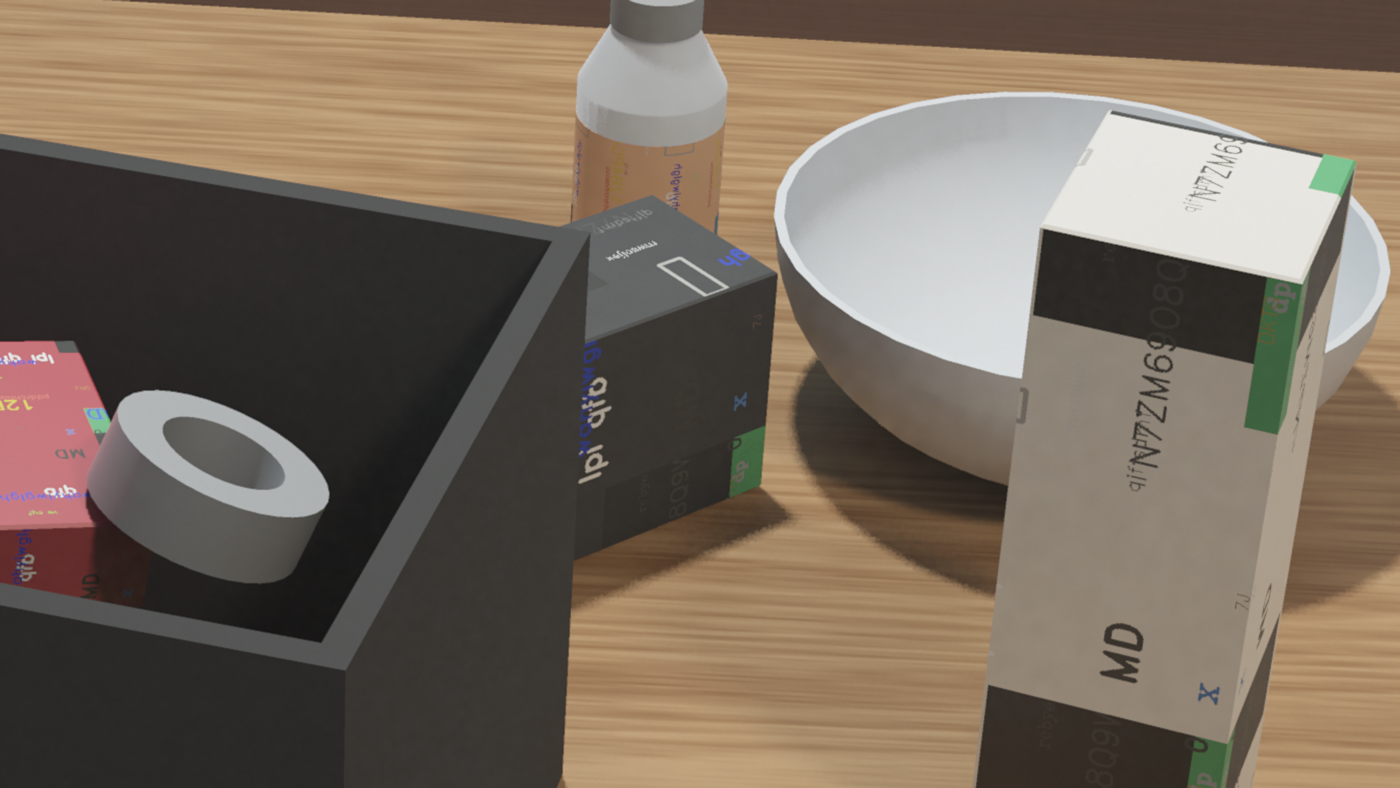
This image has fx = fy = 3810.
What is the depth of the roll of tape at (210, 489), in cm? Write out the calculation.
Real span ≈ 5.4 cm
Edges: (104, 436), (309, 538)
Span in pixels = √((309 − 104)² + (538 − 436)²) = 229 px
Depth = focal length × real span / span in pixels = 3810 × 5.4 / 229 = 89.8 cm
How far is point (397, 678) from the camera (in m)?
0.84
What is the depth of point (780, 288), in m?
1.29
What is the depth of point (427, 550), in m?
0.84
